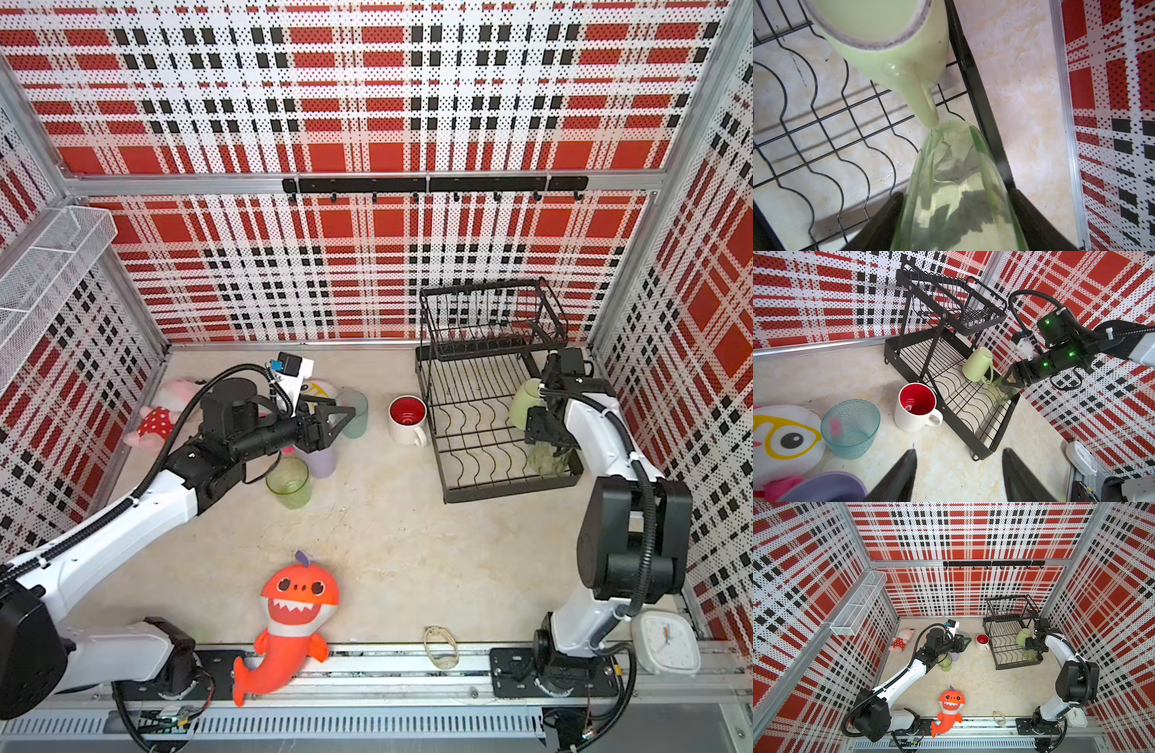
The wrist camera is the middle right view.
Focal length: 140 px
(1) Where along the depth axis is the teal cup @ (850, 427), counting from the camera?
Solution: 30.1 cm.
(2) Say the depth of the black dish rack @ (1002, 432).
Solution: 39.8 cm.
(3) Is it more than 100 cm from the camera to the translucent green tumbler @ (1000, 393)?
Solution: Nope.
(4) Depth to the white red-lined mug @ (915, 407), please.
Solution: 39.4 cm.
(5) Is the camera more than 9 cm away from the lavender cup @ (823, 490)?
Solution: Yep.
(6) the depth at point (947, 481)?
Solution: 32.6 cm.
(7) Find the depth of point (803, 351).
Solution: 37.9 cm.
